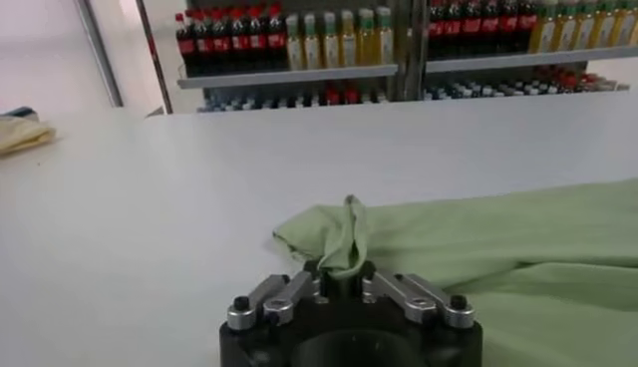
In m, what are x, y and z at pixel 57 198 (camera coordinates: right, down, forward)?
(-0.300, 0.011, 0.373)

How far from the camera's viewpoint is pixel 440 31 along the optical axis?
4.222 feet

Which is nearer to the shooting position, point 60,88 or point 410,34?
point 410,34

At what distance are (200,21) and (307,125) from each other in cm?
106.1

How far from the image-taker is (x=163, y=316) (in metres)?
0.221

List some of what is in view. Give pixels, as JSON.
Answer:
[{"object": "shirt", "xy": [343, 233]}]

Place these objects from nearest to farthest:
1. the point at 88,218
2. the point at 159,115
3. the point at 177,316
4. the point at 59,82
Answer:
the point at 177,316 → the point at 88,218 → the point at 159,115 → the point at 59,82

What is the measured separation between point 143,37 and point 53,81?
60.4 centimetres

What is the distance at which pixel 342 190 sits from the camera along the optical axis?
0.339 meters

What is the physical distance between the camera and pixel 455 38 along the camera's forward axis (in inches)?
51.51

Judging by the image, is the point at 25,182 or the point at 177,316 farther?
the point at 25,182

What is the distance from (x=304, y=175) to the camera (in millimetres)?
373

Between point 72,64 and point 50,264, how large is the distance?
2.246 metres

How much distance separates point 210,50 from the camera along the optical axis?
1313 mm

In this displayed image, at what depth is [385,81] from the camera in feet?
4.980

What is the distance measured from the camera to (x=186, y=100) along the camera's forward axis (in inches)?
59.24

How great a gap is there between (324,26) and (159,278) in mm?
1271

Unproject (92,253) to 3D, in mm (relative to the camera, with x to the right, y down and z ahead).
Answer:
(-198, 56, 284)
